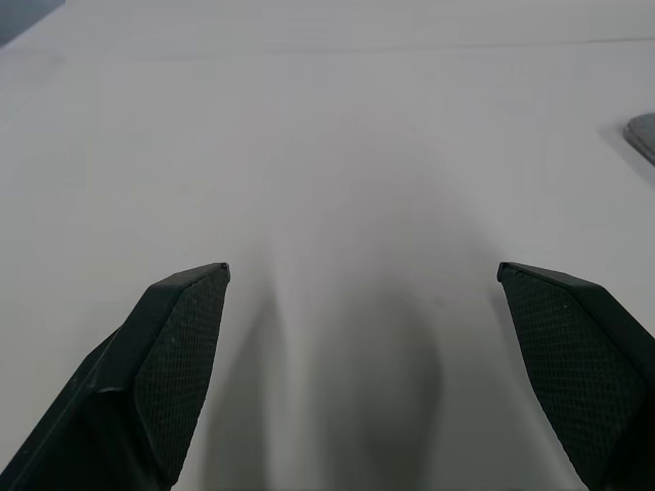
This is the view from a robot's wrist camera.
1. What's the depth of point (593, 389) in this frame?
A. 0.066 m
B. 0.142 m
A
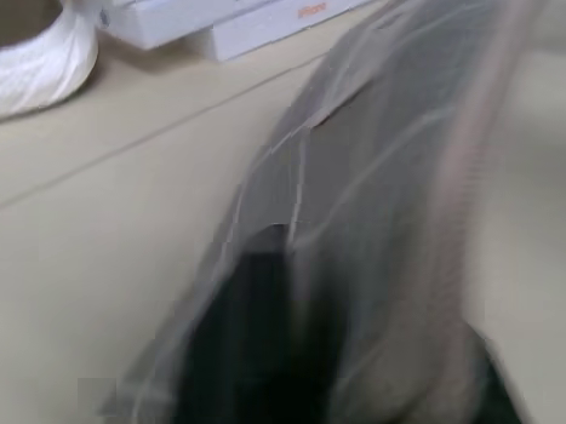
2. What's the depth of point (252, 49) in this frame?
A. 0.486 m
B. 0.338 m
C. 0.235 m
B
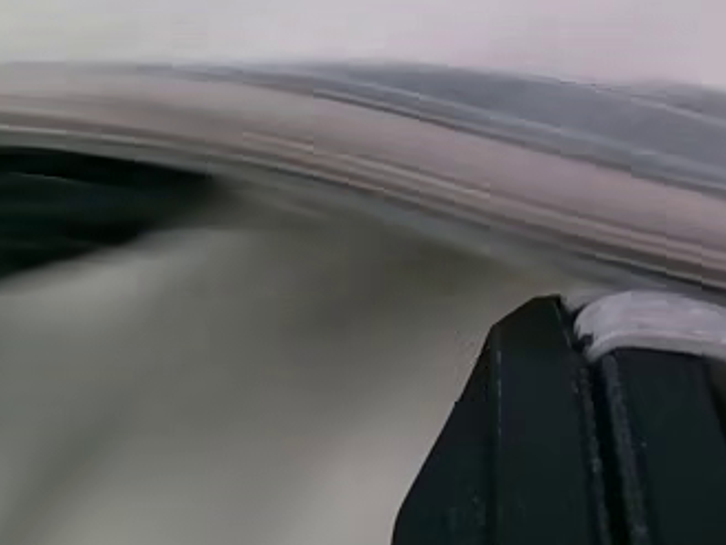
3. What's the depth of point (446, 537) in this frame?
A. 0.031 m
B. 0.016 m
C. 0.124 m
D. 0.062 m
D
